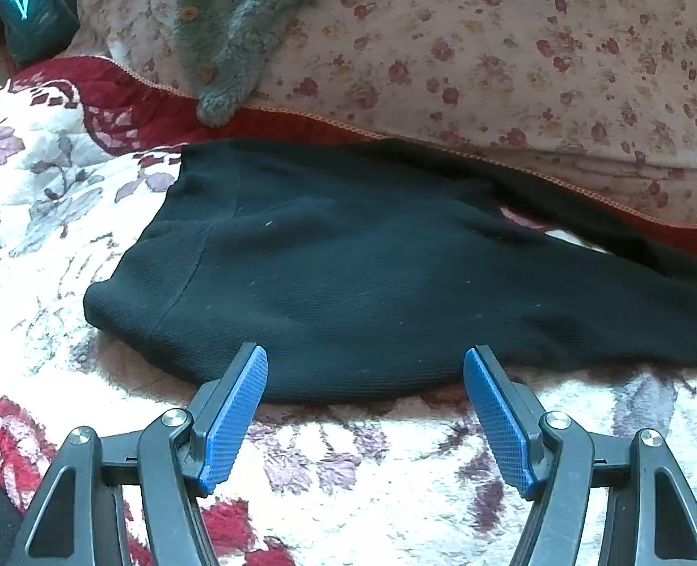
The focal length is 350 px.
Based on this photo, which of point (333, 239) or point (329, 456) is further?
point (333, 239)

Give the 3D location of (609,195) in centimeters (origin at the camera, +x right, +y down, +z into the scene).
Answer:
(33.9, -10.9, 35.0)

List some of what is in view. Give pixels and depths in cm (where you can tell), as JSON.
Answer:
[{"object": "teal packet", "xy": [32, 17]}, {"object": "big floral duvet", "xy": [511, 43], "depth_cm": 31.6}]

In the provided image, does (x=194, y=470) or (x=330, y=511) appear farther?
(x=330, y=511)

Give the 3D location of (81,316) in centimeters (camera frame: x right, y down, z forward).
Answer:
(-17.7, 2.5, 18.2)

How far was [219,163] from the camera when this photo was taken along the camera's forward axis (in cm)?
28.8

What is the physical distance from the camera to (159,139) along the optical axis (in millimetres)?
386

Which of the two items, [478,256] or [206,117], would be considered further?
[206,117]

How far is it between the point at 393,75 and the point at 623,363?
37.4 centimetres

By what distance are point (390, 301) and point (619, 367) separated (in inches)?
6.25

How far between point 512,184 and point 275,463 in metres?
0.296

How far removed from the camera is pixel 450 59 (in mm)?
337

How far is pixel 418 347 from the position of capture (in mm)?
172

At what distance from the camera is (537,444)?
6.6 cm

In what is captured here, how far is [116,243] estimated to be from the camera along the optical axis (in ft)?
0.768

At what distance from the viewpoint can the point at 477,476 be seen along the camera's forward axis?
142mm

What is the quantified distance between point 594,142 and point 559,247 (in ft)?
0.727

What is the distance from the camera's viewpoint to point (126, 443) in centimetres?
6.8
